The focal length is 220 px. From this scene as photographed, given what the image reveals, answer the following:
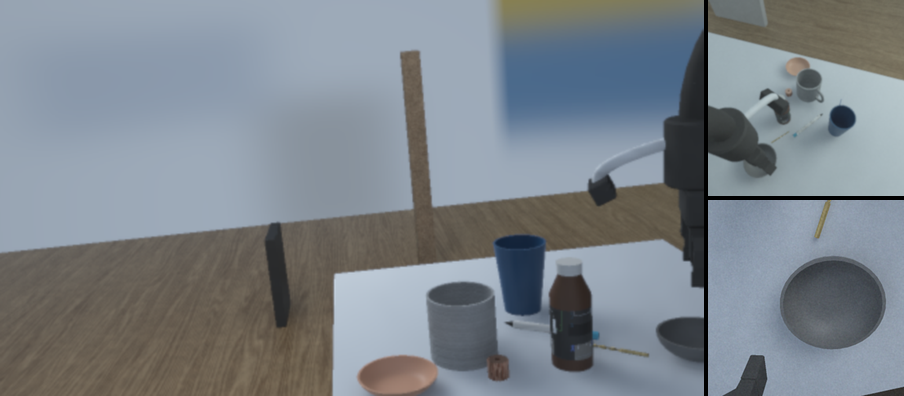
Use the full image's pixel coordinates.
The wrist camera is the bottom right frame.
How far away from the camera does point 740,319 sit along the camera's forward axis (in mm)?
241

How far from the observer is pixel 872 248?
195 mm

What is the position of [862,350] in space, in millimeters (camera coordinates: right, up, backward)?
(64, -59, -248)

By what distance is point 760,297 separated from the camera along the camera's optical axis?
22.6cm

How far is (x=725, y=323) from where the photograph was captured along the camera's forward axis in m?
0.245

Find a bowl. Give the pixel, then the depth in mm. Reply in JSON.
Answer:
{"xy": [832, 302], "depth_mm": 218}

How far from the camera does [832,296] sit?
215 mm

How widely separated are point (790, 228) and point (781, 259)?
30 mm

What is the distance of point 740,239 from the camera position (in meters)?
0.201

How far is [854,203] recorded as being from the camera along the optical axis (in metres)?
0.179

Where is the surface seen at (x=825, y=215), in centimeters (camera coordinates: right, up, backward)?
(1.6, 6.8, -18.1)

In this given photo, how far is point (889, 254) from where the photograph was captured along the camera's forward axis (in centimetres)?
19.6

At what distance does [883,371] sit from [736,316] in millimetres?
182
